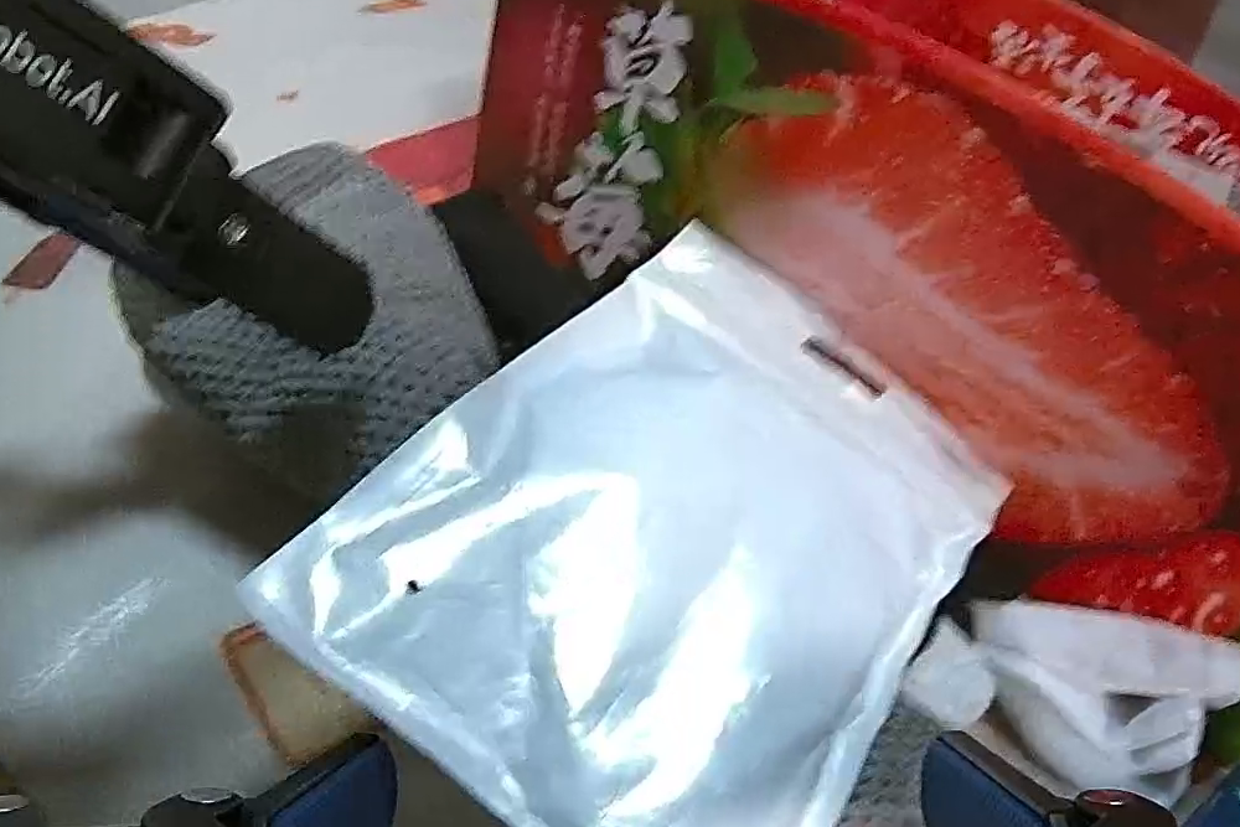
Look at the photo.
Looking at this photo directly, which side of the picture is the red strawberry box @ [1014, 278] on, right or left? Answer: right
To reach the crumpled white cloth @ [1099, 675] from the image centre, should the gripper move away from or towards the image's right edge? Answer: towards
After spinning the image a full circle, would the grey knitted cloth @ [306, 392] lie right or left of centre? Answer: left
